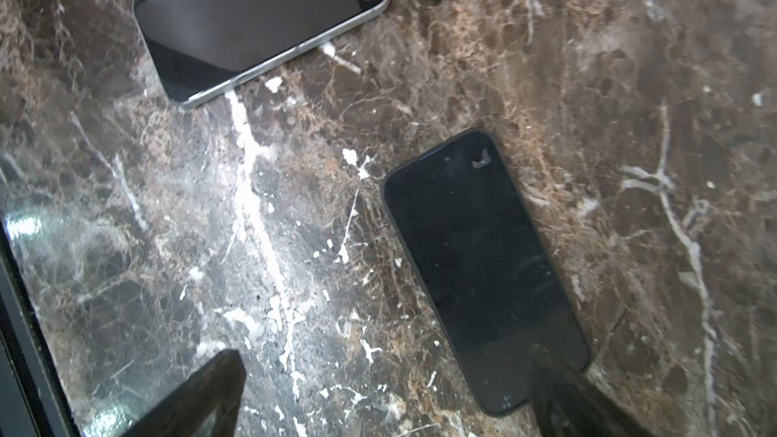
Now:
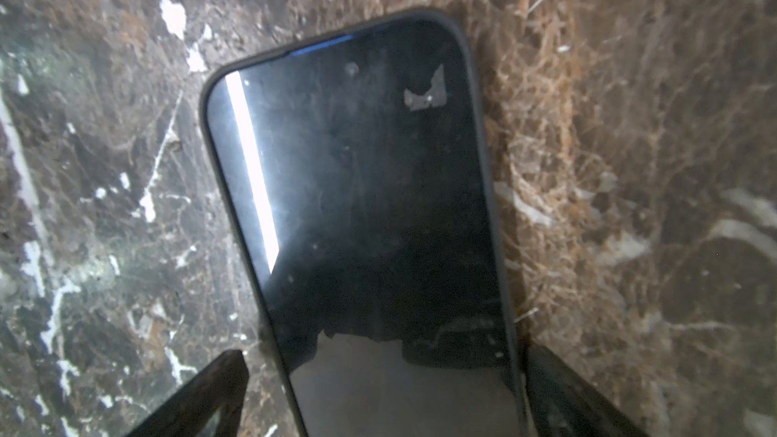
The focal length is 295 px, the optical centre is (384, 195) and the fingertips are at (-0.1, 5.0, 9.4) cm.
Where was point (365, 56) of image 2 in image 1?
[451, 152]
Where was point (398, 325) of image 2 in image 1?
[494, 273]
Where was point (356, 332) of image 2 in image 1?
[474, 284]
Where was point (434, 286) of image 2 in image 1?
[507, 246]
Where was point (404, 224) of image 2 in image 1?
[484, 219]
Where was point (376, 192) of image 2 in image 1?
[469, 208]
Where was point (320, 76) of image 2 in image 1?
[434, 164]
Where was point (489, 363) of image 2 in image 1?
[545, 280]
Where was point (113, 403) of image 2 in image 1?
[328, 393]
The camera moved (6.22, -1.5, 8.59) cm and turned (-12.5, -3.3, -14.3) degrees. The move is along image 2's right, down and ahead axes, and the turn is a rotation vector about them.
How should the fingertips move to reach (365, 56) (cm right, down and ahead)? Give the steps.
Same point in image 1: (451, 152)
Lens distortion: small
With the camera's turn undone = (451, 152) rotated by (12.5, 3.3, 14.3) degrees = (491, 104)
Parallax in x = 491 - 365 = 126 px
Pixels from centre = 491 - 384 = 107 px
Depth = (focal length * move right - pixels from centre * move ahead) / parallax = (295 * 6.22 - 107 * 8.59) / 126 = (1834.9 - 919.13) / 126 = 915.77 / 126 = 7.3 cm
Right of the camera ~ -0.5 cm
Down from the camera ~ -3.2 cm
From the fingertips = (right, down, depth) - fingertips = (-0.5, -3.2, 7.3) - (-0.1, 5.0, 9.4) = (-0.4, -8.2, -2.1) cm
Between the fingers? no
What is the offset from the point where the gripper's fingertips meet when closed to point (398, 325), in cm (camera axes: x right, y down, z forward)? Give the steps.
Same point in image 1: (494, 273)
Lens distortion: small
With the camera's turn undone = (494, 273) rotated by (12.5, 3.3, 14.3) degrees = (494, 234)
Parallax in x = 494 - 398 = 96 px
Pixels from centre = 494 - 384 = 110 px
Depth = (focal length * move right - pixels from centre * move ahead) / parallax = (295 * 6.22 - 110 * 8.59) / 96 = (1834.9 - 944.9) / 96 = 890 / 96 = 9.3 cm
Right of the camera ~ 0.4 cm
Down from the camera ~ 3.8 cm
From the fingertips = (right, down, depth) - fingertips = (0.4, 3.8, 9.3) - (-0.1, 5.0, 9.4) = (0.5, -1.2, -0.1) cm
Between the fingers? maybe
